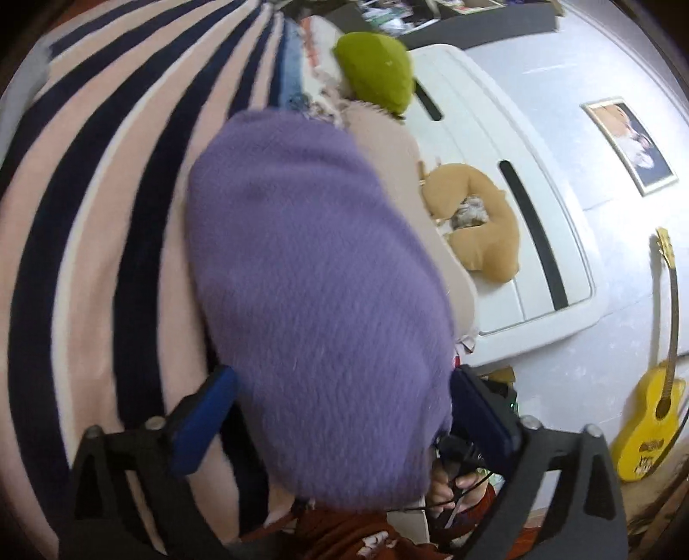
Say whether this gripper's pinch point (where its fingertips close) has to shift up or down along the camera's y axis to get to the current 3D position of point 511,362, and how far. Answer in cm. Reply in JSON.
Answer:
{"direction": "down", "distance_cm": 21.1}

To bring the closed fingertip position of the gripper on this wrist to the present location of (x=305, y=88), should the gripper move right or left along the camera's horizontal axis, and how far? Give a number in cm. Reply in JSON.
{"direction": "left", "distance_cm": 9.5}

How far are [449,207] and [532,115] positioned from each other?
2.622 feet

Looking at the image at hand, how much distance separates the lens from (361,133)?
1.814 ft

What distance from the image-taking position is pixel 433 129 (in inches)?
33.42

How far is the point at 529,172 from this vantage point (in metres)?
0.675

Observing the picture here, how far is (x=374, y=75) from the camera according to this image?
0.588 metres

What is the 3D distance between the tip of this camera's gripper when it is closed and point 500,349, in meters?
0.768

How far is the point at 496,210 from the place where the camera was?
65.1 centimetres

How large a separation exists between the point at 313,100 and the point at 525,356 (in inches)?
39.24

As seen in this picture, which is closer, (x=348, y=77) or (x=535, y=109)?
(x=348, y=77)

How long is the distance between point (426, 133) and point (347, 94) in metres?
0.376

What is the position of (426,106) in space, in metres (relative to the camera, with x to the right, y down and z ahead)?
(0.346, -0.784, 0.876)

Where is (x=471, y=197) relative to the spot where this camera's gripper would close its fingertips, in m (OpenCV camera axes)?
(0.373, -0.312, 0.546)

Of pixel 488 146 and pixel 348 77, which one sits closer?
pixel 348 77

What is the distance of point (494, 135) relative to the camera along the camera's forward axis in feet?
2.424

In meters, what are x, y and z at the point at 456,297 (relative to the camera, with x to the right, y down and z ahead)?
(0.258, 0.013, 0.570)

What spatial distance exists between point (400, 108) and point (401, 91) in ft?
0.192

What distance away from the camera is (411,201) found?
0.594m

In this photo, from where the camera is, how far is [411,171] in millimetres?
647

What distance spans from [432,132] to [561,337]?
865mm

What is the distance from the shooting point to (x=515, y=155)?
69.9 centimetres

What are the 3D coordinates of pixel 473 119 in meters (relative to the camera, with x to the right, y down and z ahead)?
(0.500, -0.669, 0.779)

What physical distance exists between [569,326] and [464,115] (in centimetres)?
85.7
